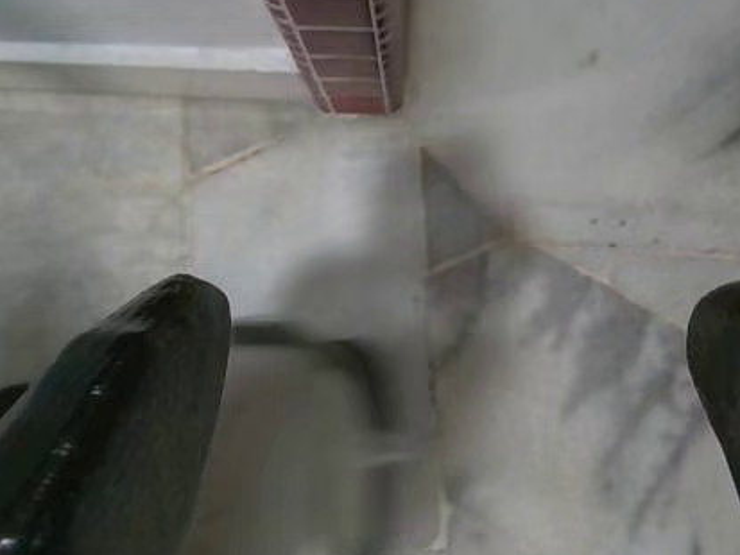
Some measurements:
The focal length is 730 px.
pixel 194,303 / pixel 529,230 distance (cm) = 55.9
pixel 622,67 depth (cm) = 62.5
range pixel 583,42 to pixel 79,353 (cm) = 63.1
camera range to pixel 418,247 (cm) = 63.0
pixel 583,42 distance from viewpoint (cm) = 62.6
pixel 529,230 range from camera (cm) = 62.6
pixel 172,269 distance to camera (cm) = 64.3
Euclidean pixel 418,247–pixel 622,67 (cm) = 24.0
